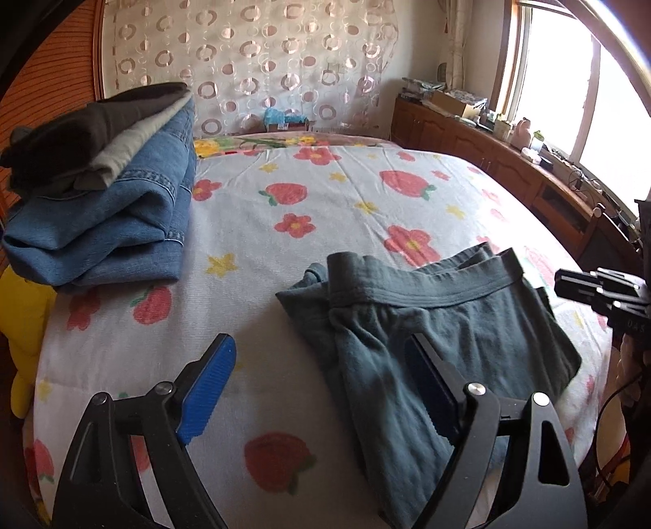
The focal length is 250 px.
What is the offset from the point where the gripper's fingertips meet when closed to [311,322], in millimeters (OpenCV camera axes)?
(-4, -8, 12)

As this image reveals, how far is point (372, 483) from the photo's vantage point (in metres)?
0.086

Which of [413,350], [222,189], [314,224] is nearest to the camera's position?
[413,350]

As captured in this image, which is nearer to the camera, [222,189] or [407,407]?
[407,407]

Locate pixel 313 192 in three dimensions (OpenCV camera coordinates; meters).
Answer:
(-0.006, -0.090, 0.264)

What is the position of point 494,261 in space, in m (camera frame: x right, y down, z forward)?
(0.154, -0.012, 0.182)

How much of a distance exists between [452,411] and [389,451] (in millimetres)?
48

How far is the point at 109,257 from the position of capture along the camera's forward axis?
0.130 meters

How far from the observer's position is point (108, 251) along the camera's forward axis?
12.4 centimetres

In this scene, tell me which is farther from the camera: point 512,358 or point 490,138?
point 490,138

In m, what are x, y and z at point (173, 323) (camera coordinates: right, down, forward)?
(-0.097, 0.032, 0.144)

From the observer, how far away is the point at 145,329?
0.137m

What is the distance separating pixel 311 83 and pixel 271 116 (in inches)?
15.85

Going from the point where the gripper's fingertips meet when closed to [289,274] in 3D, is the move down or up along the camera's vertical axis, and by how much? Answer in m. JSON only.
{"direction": "up", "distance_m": 0.036}

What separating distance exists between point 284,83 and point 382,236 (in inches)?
73.71

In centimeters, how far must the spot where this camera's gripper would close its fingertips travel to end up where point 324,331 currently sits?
0.9

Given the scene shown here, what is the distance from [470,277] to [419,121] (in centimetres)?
191.0

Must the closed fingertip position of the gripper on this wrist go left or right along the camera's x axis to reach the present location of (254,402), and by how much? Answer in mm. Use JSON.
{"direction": "left", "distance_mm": 34}

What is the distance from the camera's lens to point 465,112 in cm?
120.4

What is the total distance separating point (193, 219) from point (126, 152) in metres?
0.104

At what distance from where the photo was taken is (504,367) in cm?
12.6

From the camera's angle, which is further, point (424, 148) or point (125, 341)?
point (424, 148)

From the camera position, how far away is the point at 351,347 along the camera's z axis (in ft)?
0.407

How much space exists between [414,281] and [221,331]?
0.127 metres

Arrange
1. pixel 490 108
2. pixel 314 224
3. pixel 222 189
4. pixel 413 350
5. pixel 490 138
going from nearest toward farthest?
1. pixel 413 350
2. pixel 314 224
3. pixel 222 189
4. pixel 490 138
5. pixel 490 108

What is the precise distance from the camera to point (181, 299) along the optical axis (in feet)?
0.517

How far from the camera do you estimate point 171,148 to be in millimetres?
169
